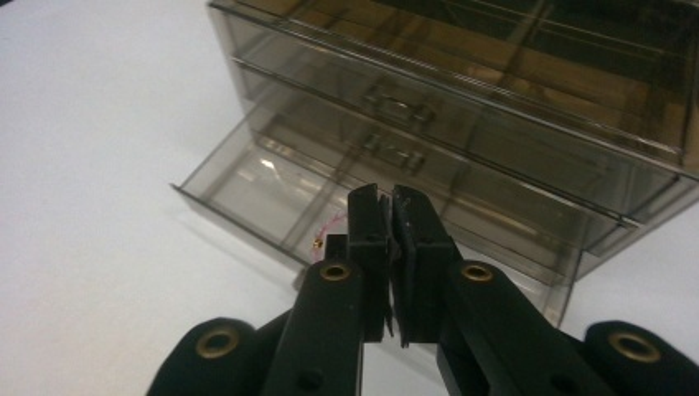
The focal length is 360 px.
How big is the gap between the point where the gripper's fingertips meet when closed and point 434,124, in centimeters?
7.6

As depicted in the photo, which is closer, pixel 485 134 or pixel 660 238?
pixel 485 134

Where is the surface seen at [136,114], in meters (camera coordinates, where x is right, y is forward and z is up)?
(-0.176, 0.294, 0.068)

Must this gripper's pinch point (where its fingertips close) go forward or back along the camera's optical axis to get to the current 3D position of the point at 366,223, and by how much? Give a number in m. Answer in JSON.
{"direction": "back", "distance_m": 0.026}

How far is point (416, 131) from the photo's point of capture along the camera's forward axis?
17.8 centimetres

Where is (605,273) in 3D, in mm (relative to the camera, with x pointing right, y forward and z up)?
(154, 213, -45)

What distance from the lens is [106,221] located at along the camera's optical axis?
24.0 cm

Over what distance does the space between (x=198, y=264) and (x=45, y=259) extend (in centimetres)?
10.0

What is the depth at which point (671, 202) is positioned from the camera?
0.440 feet

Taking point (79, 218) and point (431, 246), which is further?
point (79, 218)

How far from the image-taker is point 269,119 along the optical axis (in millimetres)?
246

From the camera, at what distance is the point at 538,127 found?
0.471ft

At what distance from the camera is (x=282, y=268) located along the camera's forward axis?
0.219m

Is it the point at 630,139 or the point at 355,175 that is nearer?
the point at 630,139

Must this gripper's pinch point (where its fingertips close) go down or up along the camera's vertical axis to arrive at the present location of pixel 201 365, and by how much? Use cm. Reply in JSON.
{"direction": "down", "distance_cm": 1.8}

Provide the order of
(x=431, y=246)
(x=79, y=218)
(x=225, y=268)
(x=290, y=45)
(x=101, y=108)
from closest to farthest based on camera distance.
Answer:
(x=431, y=246) → (x=290, y=45) → (x=225, y=268) → (x=79, y=218) → (x=101, y=108)

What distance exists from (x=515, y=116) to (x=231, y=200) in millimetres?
182

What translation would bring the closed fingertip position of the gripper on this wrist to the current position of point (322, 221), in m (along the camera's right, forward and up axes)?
(-0.026, 0.122, -0.009)

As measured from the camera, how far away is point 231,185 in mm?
252

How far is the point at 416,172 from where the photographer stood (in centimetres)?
19.6

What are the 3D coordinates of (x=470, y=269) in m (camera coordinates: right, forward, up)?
(0.025, 0.073, -0.015)

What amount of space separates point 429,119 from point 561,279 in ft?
0.377

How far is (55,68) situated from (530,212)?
1.355 ft

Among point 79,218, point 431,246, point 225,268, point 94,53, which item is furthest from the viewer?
point 94,53

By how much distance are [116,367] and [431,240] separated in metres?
0.200

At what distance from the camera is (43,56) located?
0.340 m

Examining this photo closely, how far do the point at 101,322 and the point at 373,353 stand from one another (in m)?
0.156
